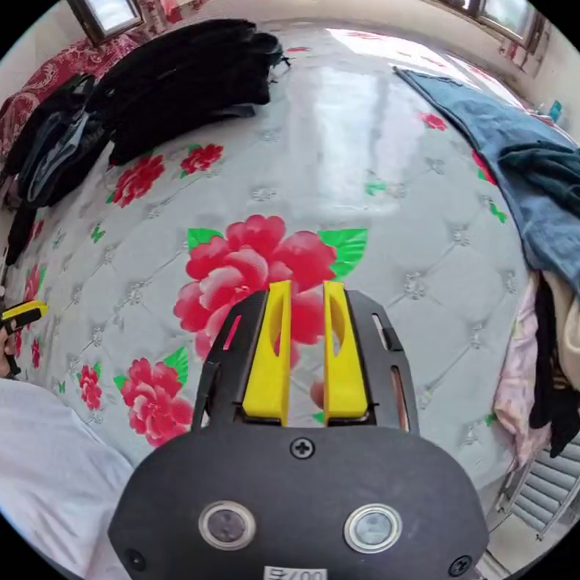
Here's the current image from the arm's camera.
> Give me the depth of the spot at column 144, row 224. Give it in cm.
Approximately 33.4 cm
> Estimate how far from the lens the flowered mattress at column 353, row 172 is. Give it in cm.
Approximately 31.0 cm
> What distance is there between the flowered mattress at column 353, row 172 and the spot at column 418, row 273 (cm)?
Approximately 19.8 cm
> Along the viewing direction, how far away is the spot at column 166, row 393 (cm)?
Approximately 25.5 cm
